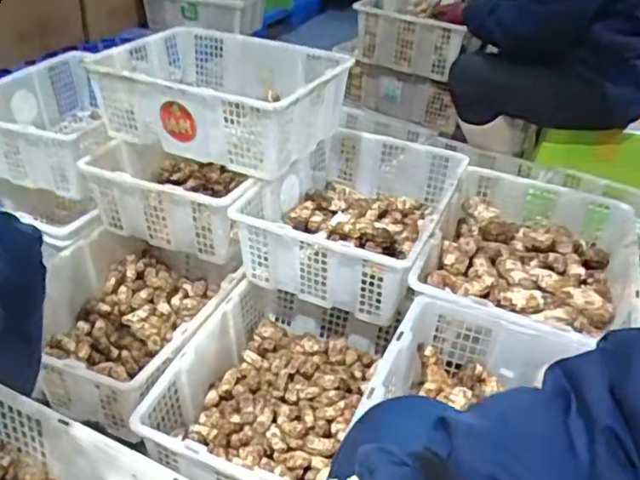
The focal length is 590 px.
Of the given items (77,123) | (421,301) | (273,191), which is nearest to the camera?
(421,301)

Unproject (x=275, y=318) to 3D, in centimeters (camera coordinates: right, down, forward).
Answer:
(-9.2, 16.2, 122.5)

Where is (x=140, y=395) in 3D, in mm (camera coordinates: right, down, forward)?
(-275, 238, 908)

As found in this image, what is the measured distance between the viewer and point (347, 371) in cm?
112.2

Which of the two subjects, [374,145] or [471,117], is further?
[471,117]

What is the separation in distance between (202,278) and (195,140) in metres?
0.339

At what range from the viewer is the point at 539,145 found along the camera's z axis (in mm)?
1519

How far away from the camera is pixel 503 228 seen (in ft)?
3.685

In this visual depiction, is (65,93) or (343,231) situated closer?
(343,231)

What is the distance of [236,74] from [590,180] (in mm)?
983

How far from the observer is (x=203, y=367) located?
1.001m

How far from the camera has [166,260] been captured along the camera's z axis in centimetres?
129.1

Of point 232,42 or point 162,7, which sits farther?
point 162,7

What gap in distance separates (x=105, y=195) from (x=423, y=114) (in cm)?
84.4

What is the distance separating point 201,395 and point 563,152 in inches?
42.99

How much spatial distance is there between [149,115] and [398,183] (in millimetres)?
572

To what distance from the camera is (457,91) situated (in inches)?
59.20

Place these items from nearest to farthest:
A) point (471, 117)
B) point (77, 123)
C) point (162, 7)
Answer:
point (77, 123) → point (471, 117) → point (162, 7)

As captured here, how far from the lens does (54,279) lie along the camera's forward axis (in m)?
1.130

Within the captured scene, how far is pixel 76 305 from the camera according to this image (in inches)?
45.73

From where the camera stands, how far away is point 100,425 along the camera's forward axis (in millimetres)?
1003

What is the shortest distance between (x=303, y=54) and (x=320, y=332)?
0.550 m

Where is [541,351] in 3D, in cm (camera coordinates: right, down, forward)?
(32.5, 16.4, 87.0)
